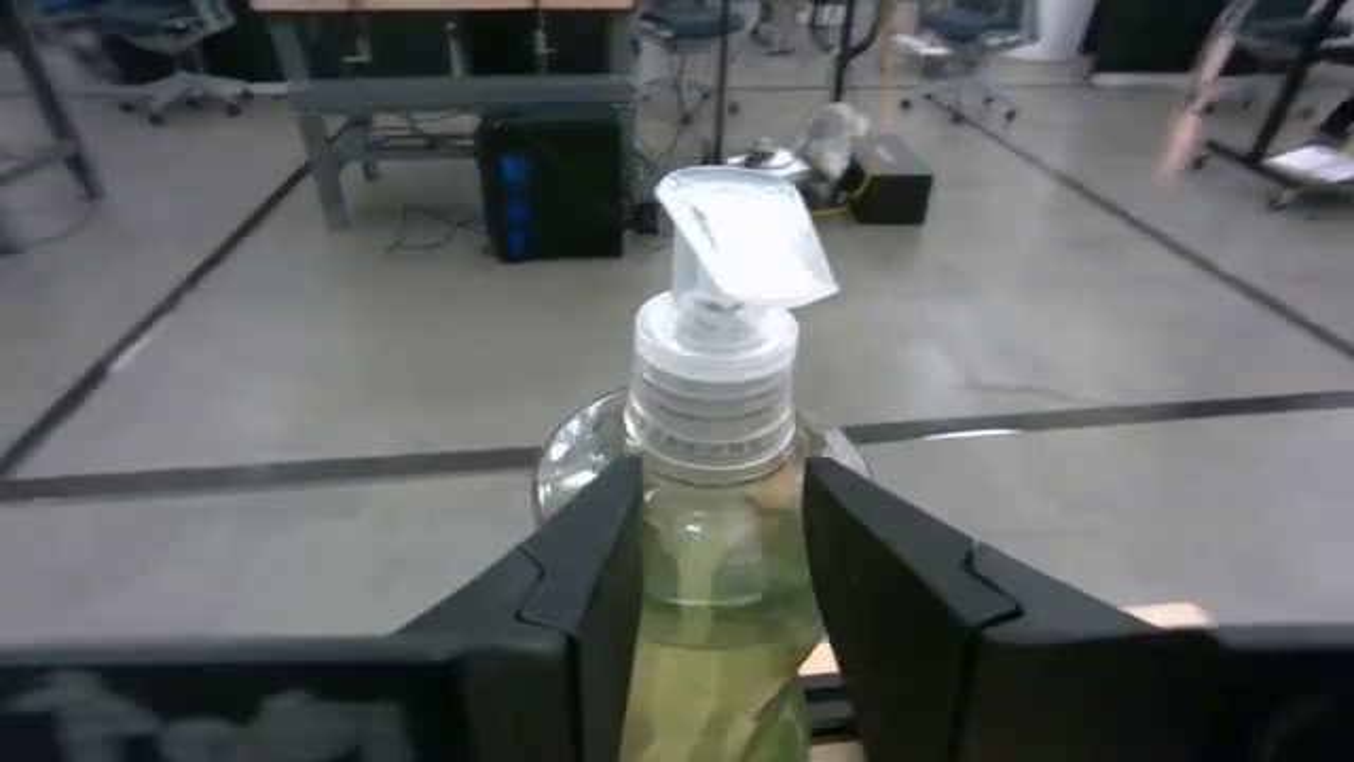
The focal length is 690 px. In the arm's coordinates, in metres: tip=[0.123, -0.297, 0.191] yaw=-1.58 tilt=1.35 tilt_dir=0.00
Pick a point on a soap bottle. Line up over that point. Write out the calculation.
Soap bottle: at (716, 528)
Going straight down, the gripper lands at: (740, 492)
Error right in the picture ≈ -0.004 m
Error up in the picture ≈ -0.005 m
Picture right, in the arm's axes = (cos(yaw), sin(yaw)) = (cos(-1.58), sin(-1.58)) = (-0.009, -1.000)
Picture up, in the arm's axes = (-sin(yaw), cos(yaw)) = (1.000, -0.009)
Move = error right × picture right + error up × picture up = -0.004 × (-0.009, -1.000) + (-0.005) × (1.000, -0.009) = (-0.005, 0.004) m
Target = tip + move = (0.123, -0.297) + (-0.005, 0.004) = (0.118, -0.293) m
Distance to move = √((-0.005)² + 0.004²) = 0.006 m
Lined up to begin with (within 0.02 m)? 0.006 < 0.02, so yes
